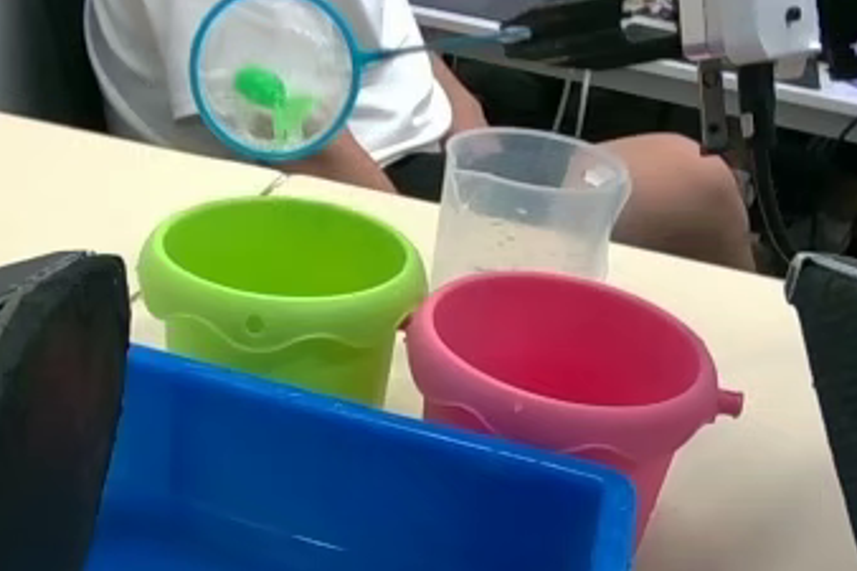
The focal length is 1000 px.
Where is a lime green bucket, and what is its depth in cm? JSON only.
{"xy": [272, 262], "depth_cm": 43.7}
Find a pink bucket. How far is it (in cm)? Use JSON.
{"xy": [541, 359], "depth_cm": 39.7}
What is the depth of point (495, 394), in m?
0.322
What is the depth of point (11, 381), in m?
0.068
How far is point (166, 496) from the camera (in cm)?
34.6
